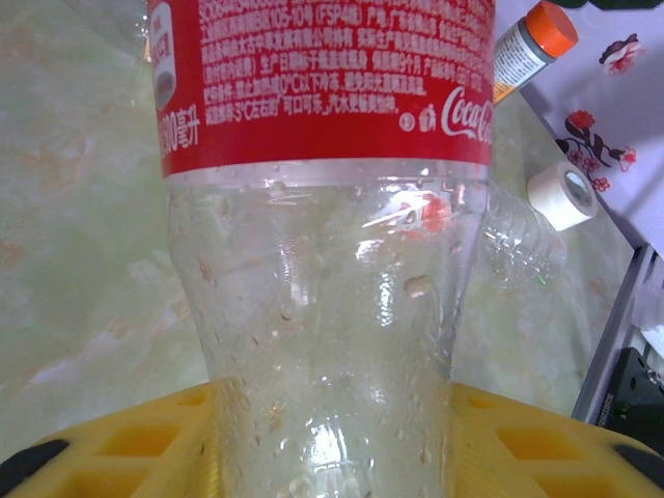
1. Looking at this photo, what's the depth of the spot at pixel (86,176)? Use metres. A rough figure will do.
The spot at pixel (86,176) sits about 0.21 m away.
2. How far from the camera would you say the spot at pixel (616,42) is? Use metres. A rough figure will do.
That's 0.49 m.
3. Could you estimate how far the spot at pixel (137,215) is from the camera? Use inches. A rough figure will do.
Estimated at 9 in.
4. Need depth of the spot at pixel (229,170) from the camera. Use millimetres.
58 mm or so.
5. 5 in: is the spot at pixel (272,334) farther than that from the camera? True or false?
False.
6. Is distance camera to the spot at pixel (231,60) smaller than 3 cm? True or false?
False.
